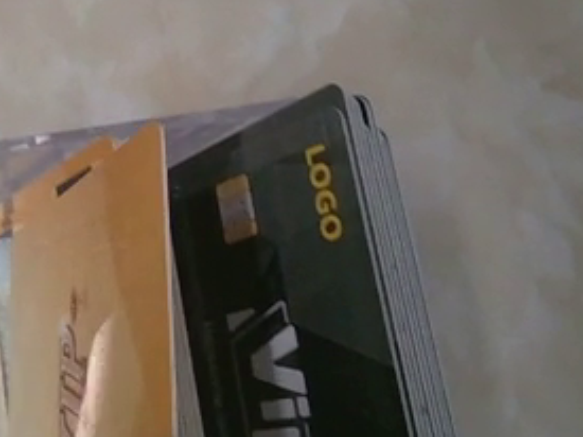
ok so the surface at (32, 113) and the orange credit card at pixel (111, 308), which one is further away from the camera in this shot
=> surface at (32, 113)
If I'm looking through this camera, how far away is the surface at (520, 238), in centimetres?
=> 23.4
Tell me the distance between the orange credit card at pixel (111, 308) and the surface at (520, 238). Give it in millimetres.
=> 146
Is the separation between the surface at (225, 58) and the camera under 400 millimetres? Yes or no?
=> yes
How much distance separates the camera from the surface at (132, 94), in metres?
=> 0.203
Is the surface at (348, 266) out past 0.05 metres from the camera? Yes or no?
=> yes
